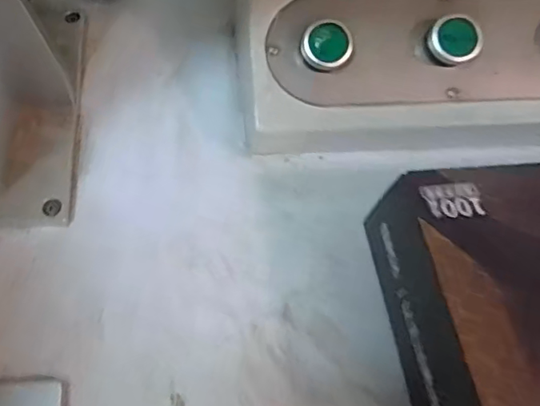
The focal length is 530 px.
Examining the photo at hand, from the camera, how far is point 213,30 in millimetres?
372

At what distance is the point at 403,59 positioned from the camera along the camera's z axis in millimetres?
332

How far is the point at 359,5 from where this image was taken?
0.326 meters

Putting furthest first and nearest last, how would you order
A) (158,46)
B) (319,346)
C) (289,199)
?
(158,46) → (289,199) → (319,346)

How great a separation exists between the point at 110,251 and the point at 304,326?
0.370ft

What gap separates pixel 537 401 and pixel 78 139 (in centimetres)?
26.3

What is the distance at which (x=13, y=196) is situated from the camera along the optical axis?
0.293m

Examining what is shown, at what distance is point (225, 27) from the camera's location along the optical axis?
14.67 inches

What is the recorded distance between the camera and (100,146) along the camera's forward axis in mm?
320

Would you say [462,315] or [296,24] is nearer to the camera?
[462,315]

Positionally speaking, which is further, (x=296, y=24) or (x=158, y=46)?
(x=158, y=46)

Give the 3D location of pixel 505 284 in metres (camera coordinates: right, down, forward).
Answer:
(0.097, 0.033, 0.252)

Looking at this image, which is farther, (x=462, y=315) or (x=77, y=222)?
(x=77, y=222)

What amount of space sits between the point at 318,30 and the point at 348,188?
0.097 meters

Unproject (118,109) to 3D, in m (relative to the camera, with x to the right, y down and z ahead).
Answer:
(-0.100, -0.062, 0.334)

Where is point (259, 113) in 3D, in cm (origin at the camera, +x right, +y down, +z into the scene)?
(-0.7, -5.4, 31.4)

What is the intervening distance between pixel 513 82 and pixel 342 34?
0.107 meters

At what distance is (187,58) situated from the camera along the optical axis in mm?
360

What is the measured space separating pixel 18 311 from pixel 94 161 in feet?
0.318

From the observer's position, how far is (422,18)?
13.06 inches

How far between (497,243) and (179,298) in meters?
0.155

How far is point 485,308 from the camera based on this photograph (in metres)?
0.246

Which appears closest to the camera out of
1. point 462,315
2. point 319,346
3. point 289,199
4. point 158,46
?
point 462,315
